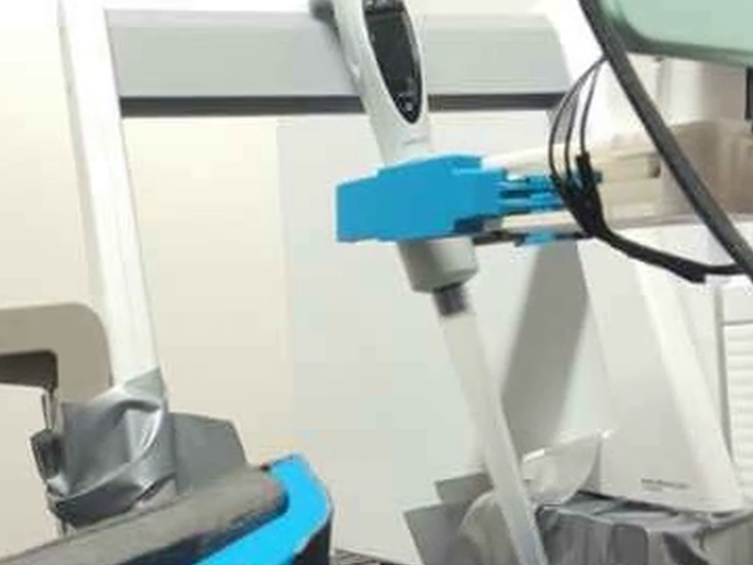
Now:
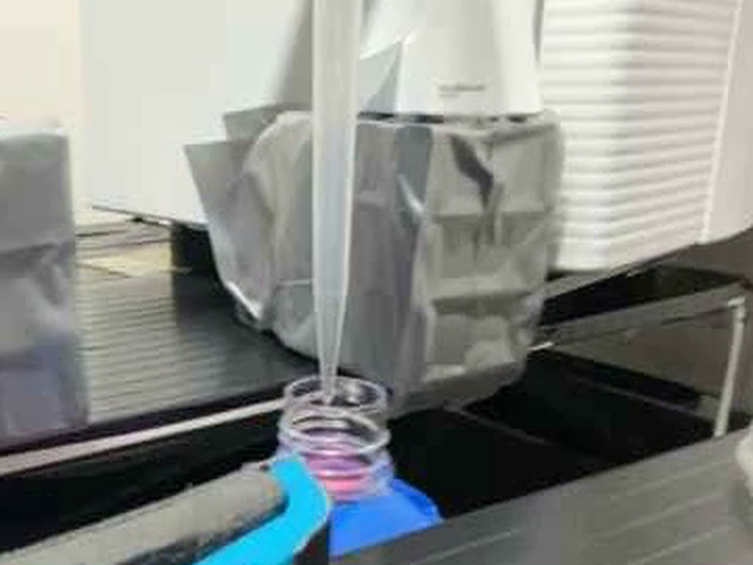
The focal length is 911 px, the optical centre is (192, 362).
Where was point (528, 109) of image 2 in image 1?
[730, 506]
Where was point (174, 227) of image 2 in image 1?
[386, 564]
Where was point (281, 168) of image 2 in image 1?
[496, 534]
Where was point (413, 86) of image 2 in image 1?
[615, 475]
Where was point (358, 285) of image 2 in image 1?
out of view
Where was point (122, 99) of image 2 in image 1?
[333, 453]
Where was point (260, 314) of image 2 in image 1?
out of view
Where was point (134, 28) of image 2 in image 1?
[343, 396]
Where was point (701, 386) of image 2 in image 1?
out of view
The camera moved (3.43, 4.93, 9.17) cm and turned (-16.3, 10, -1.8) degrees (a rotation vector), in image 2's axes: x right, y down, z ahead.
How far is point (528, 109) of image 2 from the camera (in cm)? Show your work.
Same point in image 1: (730, 506)
Lens distortion: too large to triangulate
Depth by eye ≈ 37.9 cm
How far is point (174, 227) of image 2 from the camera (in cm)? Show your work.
Same point in image 1: (386, 564)
Lens distortion: small
Without the rotation = (386, 564) rotated by (16.3, -10, 1.8) degrees = (219, 303)
Disparity in y = 303 − 227 = 76 px
Pixels from centre = 303 − 362 = -59 px
Depth = (focal length × move down − pixels from centre × move ahead) / disparity = (911 × 4.93 − (-59) × 9.17) / 76 = (4491.23 − (-541.03)) / 76 = 5032.26 / 76 = 66.2 cm
